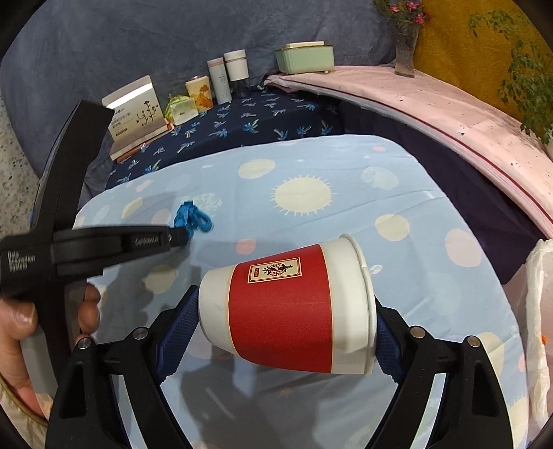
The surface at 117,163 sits 0.533 m from the camera.
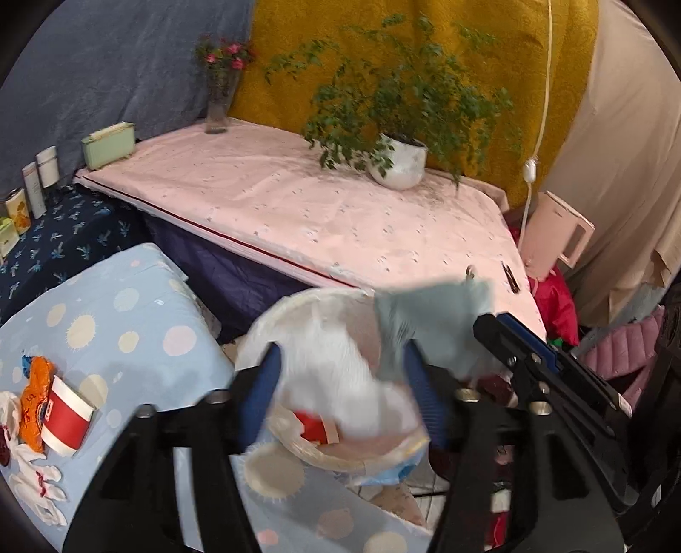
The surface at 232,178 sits 0.557 m from the camera.
